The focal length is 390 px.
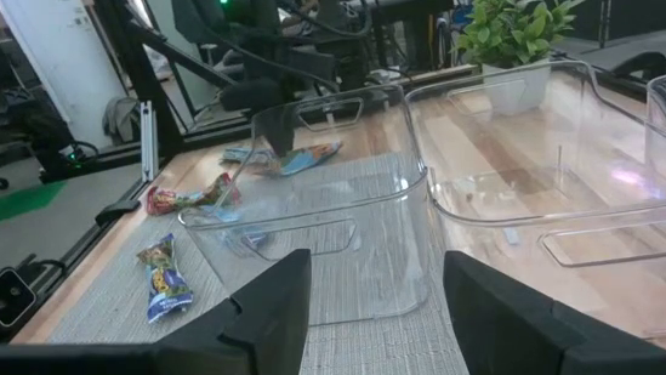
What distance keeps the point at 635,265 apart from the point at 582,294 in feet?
0.166

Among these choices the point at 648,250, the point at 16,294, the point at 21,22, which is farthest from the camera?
the point at 21,22

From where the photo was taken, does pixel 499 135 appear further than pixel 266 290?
Yes

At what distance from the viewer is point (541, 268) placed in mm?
305

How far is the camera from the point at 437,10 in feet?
3.881

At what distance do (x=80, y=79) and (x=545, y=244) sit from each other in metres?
4.138

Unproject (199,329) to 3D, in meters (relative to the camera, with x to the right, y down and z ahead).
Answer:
(-0.021, 0.023, 0.063)

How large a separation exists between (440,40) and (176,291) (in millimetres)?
1156

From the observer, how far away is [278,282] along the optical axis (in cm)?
8.3

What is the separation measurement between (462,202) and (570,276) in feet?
0.441

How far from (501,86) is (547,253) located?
0.328 m

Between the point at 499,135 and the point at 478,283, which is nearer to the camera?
the point at 478,283

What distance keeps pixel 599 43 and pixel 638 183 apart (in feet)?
13.077

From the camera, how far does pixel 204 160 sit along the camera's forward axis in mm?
700

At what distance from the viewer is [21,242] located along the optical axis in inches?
22.59

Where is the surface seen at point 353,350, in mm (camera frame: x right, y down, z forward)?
(15, 116, 278)

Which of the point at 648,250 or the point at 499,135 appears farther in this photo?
the point at 499,135

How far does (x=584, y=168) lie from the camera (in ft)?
1.349

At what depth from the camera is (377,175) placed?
0.503 meters

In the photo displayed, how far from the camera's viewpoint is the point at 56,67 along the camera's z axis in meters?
3.424

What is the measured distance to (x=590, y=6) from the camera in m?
3.351

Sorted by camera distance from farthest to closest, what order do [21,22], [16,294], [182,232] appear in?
[21,22] → [182,232] → [16,294]

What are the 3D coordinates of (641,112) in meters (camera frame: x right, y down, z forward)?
(0.391, -0.095, 0.489)
